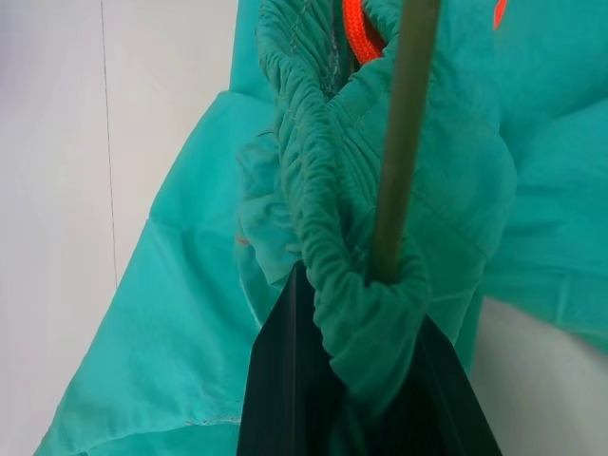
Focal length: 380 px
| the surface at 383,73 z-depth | 9.6 centimetres |
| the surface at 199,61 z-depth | 21.0 centimetres |
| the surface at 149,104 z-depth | 23.0 centimetres |
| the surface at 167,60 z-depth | 22.7 centimetres |
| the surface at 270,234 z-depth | 9.3 centimetres |
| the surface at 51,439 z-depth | 17.6 centimetres |
